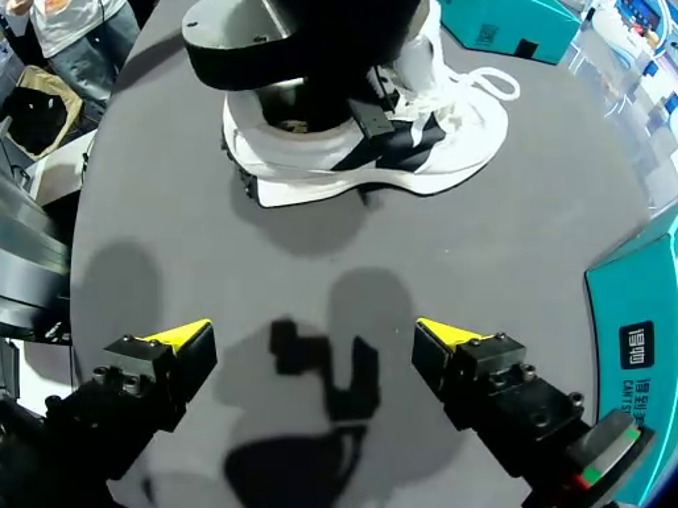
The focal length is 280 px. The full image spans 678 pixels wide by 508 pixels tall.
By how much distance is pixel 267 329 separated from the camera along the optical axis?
22.5 cm

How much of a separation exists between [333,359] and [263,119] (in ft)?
0.651

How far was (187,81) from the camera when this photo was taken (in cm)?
29.9

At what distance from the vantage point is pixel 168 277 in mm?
230

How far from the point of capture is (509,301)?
241 millimetres

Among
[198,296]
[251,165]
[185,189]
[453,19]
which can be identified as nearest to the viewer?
[251,165]

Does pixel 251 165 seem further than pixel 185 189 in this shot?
No

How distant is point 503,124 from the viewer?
0.244 metres

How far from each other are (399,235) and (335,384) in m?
0.143

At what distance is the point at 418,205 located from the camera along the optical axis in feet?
0.863

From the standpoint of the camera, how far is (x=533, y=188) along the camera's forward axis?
10.93 inches

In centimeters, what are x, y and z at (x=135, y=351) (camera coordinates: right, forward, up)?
(-5.7, 6.1, -3.0)

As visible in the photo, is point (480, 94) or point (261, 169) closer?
point (261, 169)

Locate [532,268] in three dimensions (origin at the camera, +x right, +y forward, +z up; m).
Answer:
(0.210, 0.251, -0.021)

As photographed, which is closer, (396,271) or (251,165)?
(251,165)

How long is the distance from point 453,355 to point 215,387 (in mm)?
208

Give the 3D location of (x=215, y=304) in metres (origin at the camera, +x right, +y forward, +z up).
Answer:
(-0.107, 0.228, -0.046)

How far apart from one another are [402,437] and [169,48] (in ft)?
2.105

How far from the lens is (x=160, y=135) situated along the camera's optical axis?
272mm

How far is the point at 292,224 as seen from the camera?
251 millimetres

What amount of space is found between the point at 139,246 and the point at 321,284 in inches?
7.55

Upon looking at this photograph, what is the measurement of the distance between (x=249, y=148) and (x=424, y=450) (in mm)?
300

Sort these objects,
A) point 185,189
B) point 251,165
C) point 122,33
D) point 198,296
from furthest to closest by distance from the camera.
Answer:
point 122,33 → point 185,189 → point 198,296 → point 251,165
